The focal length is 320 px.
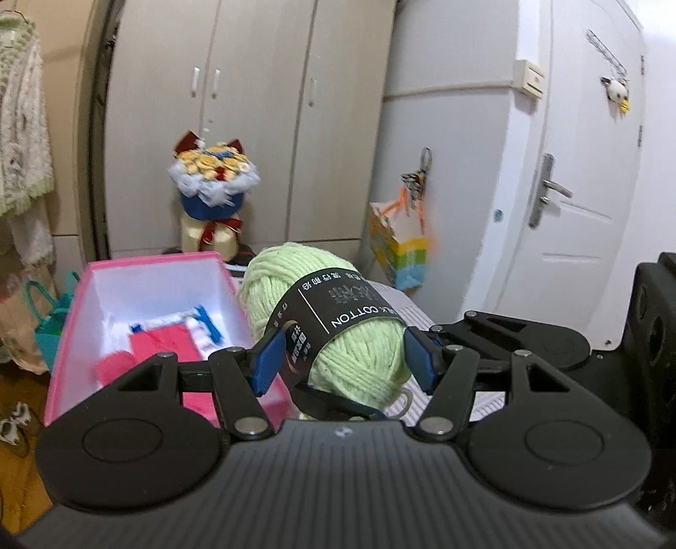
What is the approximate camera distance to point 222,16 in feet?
2.541

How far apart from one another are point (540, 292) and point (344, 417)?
42.47 inches

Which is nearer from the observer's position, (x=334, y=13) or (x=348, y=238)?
(x=334, y=13)

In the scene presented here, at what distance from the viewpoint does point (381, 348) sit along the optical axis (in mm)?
146

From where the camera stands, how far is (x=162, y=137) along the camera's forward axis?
2.872ft

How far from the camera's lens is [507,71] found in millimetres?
625

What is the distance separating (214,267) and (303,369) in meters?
0.338

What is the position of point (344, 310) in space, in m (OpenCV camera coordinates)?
(0.001, 0.024, 0.150)

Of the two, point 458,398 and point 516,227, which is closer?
point 458,398

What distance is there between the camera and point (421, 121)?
1.013 m

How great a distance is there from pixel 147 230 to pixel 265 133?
54.9 cm

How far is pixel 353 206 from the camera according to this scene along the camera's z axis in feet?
4.341

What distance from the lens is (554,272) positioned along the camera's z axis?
934 millimetres

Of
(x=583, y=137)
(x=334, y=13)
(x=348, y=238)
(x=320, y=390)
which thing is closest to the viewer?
(x=320, y=390)

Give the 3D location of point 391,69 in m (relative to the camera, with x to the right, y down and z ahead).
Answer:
(0.215, -0.823, 1.173)

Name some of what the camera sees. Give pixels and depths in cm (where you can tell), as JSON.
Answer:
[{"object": "black paper band", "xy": [338, 325]}, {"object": "striped tabletop", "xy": [486, 406], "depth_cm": 37.9}, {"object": "open pink cardboard box", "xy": [76, 321], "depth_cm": 25.3}]

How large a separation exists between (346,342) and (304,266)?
2.20 inches

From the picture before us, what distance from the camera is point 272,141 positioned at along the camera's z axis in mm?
1058
